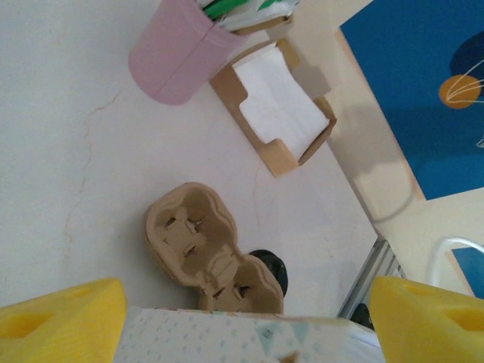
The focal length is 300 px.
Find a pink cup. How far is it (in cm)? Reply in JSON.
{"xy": [180, 51], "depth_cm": 34.4}
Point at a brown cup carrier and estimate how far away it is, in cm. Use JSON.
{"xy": [190, 228], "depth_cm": 37.7}
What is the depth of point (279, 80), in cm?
59.5
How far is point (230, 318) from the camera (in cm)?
18.2
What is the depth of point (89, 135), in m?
0.35
